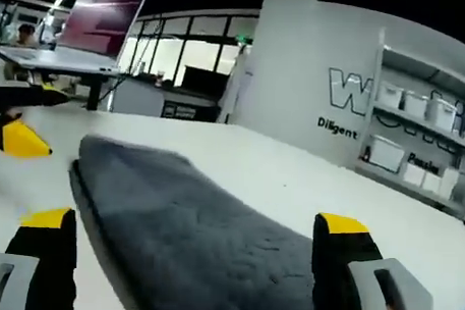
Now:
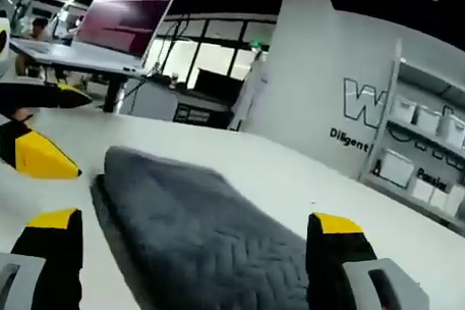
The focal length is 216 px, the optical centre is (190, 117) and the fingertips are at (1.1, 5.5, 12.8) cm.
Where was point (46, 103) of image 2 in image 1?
[31, 102]
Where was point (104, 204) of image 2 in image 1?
[80, 186]
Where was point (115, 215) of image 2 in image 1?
[90, 198]
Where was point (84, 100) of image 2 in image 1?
[64, 98]
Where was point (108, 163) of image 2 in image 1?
[83, 149]
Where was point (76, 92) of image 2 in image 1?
[57, 91]
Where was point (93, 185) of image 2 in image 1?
[70, 169]
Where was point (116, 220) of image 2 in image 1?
[91, 203]
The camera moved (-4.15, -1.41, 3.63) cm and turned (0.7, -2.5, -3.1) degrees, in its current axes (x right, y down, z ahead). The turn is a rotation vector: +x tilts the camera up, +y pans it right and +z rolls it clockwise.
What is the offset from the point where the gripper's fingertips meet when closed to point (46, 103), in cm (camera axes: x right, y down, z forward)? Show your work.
In image 1: (31, 102)
Lens distortion: too large to triangulate
Depth by eye ≈ 21.6 cm
Right of the camera ≈ -17.4 cm
Down from the camera ≈ -1.7 cm
Offset = (right, down, depth) - fingertips = (-17.4, -1.7, 21.6) - (1.1, 5.5, 12.8) = (-18.5, -7.2, 8.8) cm
Would closing now pinch that exact spot? no
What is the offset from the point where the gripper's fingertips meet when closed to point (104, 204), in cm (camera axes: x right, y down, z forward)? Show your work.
In image 1: (80, 186)
Lens distortion: too large to triangulate
Depth by eye ≈ 18.5 cm
Right of the camera ≈ -8.4 cm
Down from the camera ≈ 8.4 cm
Offset = (right, down, depth) - fingertips = (-8.4, 8.4, 18.5) - (1.1, 5.5, 12.8) = (-9.5, 2.9, 5.7) cm
Would closing now pinch that exact spot? no
